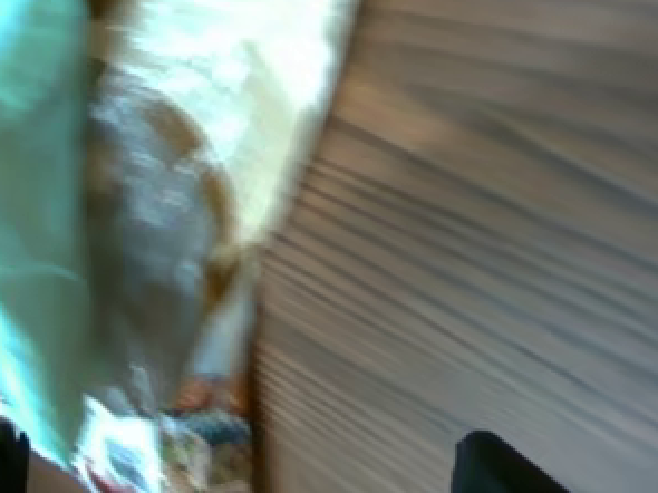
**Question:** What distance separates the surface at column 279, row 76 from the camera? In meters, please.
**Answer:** 0.14 meters

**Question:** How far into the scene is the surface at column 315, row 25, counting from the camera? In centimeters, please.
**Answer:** 14 centimeters

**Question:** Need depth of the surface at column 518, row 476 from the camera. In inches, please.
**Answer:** 3 inches

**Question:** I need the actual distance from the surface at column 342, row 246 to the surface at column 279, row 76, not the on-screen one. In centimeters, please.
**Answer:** 5 centimeters

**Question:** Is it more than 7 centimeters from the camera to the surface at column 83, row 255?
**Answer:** Yes

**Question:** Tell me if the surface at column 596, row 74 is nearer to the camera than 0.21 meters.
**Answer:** Yes

